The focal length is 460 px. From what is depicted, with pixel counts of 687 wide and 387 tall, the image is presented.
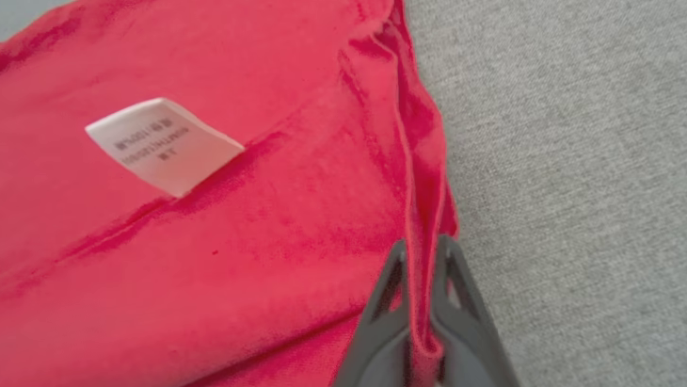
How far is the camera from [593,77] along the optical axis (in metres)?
0.14

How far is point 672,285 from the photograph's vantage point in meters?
0.11

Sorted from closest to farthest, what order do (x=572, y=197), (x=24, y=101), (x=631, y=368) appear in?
(x=631, y=368) → (x=572, y=197) → (x=24, y=101)

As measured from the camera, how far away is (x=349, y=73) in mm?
169

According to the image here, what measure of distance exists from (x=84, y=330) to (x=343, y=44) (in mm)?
132

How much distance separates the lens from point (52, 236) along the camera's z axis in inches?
7.38

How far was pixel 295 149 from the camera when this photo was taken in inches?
6.56

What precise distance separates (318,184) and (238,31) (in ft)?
0.31

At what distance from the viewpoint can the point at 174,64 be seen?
215mm

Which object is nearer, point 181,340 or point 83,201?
point 181,340

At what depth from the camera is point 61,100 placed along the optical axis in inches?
9.05

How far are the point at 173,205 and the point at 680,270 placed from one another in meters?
0.16

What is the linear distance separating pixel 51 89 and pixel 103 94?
0.03 meters

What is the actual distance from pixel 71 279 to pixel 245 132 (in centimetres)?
7.9

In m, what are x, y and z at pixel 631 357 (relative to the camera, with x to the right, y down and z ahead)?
(0.071, 0.040, 0.105)

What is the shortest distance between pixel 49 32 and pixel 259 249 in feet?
0.60

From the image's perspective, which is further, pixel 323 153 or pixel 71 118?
pixel 71 118

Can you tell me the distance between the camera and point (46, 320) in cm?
16.7

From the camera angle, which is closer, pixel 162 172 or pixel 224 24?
pixel 162 172

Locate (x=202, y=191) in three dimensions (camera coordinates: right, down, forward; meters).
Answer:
(-0.049, 0.000, 0.173)

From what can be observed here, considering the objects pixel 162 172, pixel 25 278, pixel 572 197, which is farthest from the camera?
pixel 25 278

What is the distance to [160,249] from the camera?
0.552 feet

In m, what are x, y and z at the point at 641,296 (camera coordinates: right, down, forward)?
(0.076, 0.026, 0.110)
